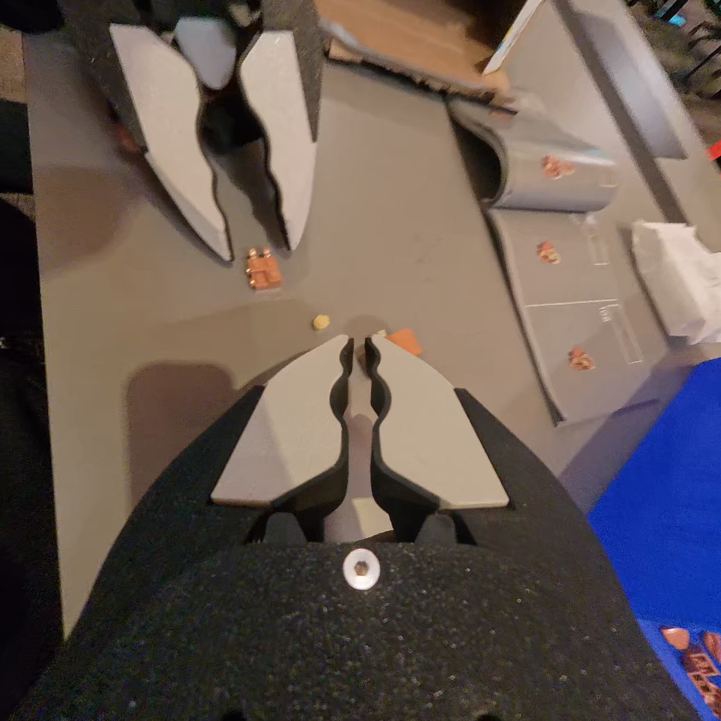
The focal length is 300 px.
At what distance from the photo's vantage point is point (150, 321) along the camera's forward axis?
0.162 meters

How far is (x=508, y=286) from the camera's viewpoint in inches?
9.80

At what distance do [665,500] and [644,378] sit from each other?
12.6cm

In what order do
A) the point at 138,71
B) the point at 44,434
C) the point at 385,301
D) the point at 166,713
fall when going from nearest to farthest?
1. the point at 166,713
2. the point at 138,71
3. the point at 44,434
4. the point at 385,301

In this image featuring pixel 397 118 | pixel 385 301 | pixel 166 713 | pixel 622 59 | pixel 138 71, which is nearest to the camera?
pixel 166 713

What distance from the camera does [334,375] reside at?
3.96 inches

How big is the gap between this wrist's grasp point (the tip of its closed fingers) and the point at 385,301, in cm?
7.5

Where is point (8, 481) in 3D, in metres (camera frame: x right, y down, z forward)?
(-0.153, 0.053, 0.131)

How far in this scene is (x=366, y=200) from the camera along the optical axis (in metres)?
0.229

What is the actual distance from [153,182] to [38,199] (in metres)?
0.056

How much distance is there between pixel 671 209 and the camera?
0.361 meters

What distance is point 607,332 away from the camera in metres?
0.265

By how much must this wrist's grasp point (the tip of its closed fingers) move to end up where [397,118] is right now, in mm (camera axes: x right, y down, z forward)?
(33, -200, 119)

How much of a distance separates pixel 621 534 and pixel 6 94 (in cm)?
176.3

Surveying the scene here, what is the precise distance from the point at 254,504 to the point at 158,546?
0.017 metres

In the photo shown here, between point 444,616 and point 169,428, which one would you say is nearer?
point 444,616

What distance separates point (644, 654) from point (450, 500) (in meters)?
0.033

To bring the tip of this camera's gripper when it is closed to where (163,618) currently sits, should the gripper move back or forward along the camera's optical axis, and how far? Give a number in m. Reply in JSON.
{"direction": "back", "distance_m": 0.100}

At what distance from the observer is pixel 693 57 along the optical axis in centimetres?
296.0

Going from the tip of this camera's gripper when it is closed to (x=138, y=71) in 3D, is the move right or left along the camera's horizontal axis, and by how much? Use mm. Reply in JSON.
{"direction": "left", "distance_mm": 90}

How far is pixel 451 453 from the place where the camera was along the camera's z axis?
7.5 cm

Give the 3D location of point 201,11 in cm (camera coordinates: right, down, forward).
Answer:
(-6.8, -14.8, 12.8)

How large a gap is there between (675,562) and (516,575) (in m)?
0.171

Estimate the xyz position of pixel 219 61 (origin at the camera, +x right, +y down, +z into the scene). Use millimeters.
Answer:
(-69, -146, 147)

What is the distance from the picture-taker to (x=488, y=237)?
0.843ft

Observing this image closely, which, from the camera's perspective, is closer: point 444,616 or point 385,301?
point 444,616

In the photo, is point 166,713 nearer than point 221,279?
Yes
